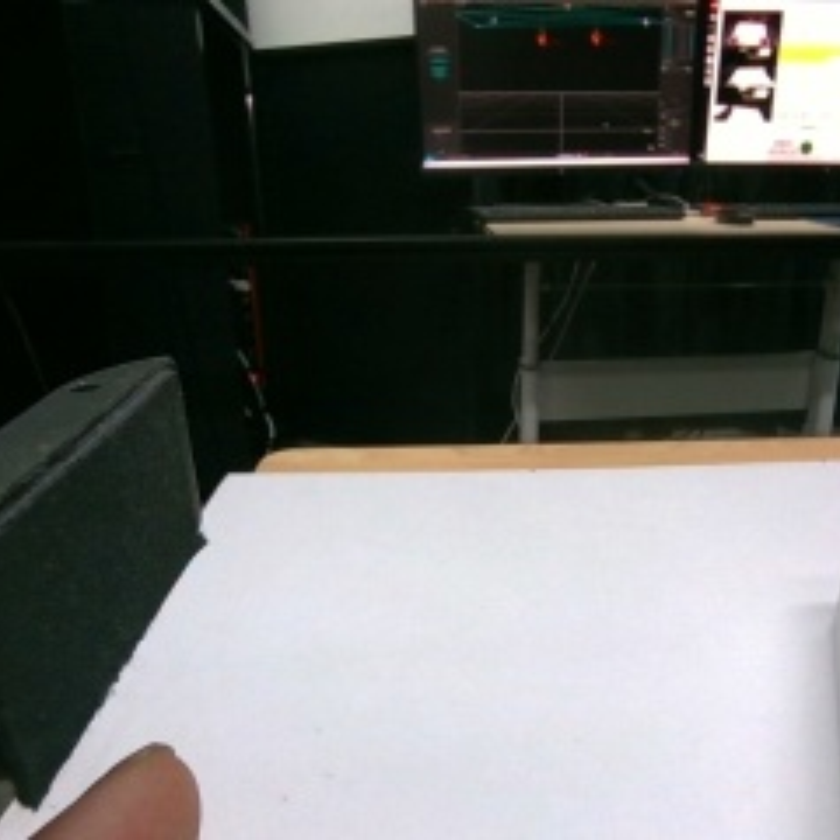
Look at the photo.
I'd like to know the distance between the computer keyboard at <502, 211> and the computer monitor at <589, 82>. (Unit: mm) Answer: Roughly 378mm.
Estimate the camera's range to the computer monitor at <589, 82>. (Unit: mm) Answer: The computer monitor at <589, 82> sits about 1754mm away.
